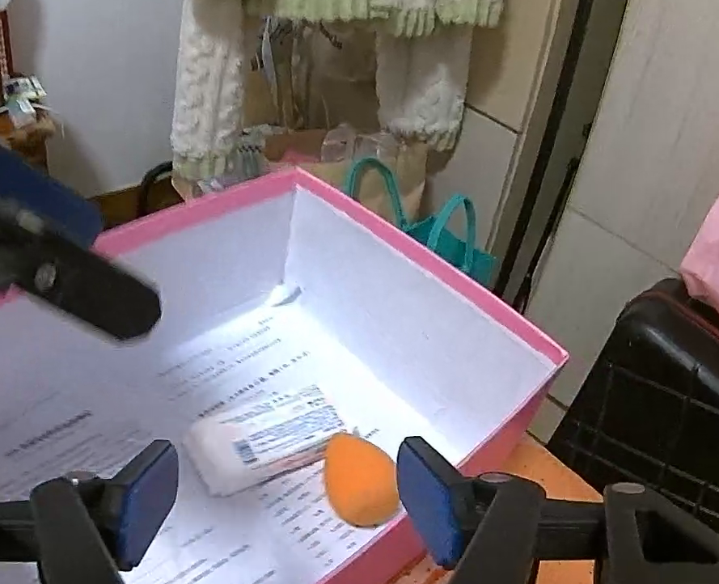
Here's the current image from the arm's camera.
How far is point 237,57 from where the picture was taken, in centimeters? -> 90.2 cm
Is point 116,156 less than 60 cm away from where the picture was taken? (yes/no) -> no
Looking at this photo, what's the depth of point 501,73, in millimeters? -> 1122 mm
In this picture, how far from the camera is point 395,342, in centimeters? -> 37.4 cm
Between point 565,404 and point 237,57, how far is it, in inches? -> 34.4 in
